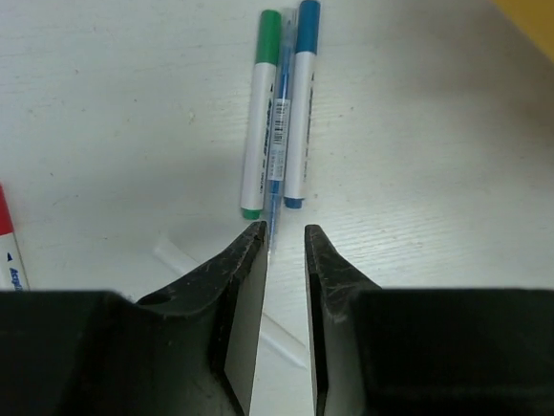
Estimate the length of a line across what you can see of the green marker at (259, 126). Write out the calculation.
Physical size ≈ 12.3 cm
Opposite edges: (250, 218), (271, 11)
Size in the image = √((271 - 250)² + (218 - 11)²) = 208 px
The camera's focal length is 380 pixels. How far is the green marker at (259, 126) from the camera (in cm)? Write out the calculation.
Depth = focal length · physical size / size in the image = 380 · 12.3 / 208 = 22.5 cm
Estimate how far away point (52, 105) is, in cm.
21.8
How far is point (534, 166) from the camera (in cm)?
25.5
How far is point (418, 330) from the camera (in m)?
0.032
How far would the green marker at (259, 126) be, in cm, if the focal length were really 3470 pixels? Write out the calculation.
Depth = focal length · physical size / size in the image = 3470 · 12.3 / 208 = 205.2 cm
